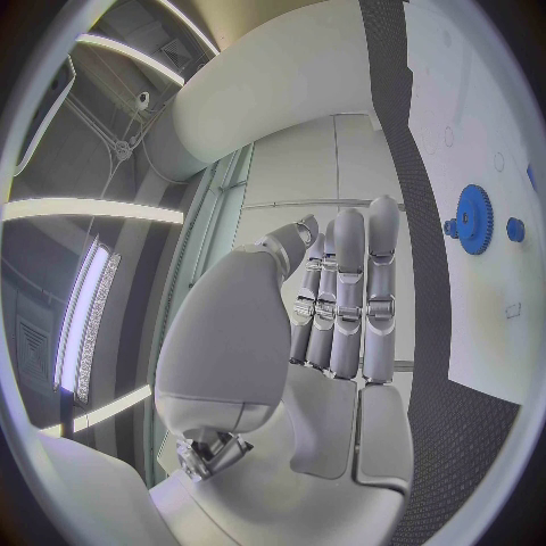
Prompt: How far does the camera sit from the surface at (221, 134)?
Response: The surface at (221, 134) sits about 1.14m away.

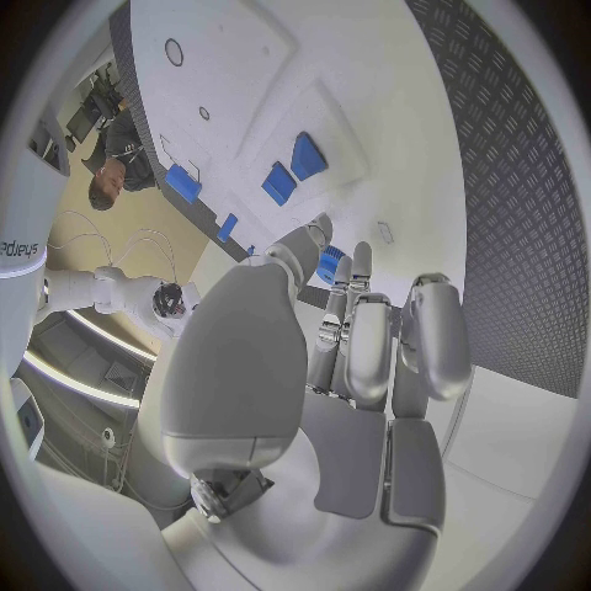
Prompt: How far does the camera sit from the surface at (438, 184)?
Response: The surface at (438, 184) sits about 0.07m away.

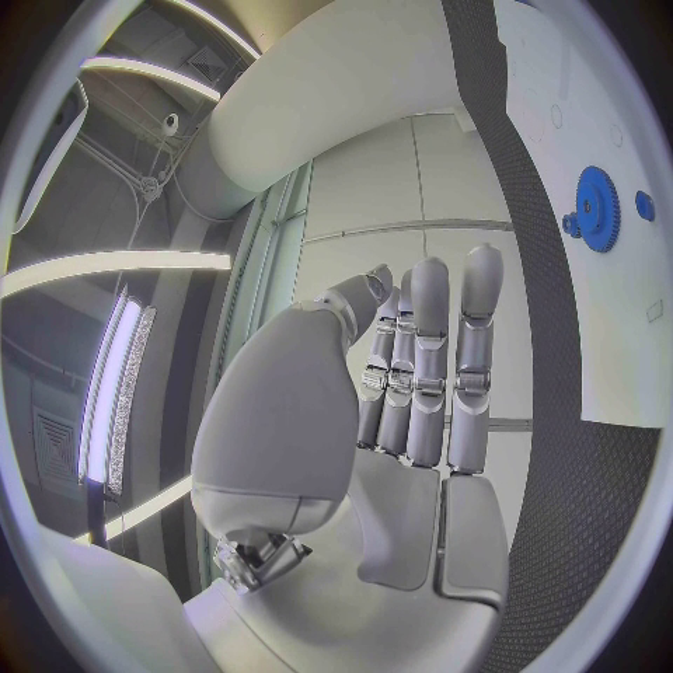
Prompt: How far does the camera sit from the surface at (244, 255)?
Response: The surface at (244, 255) sits about 1.76m away.

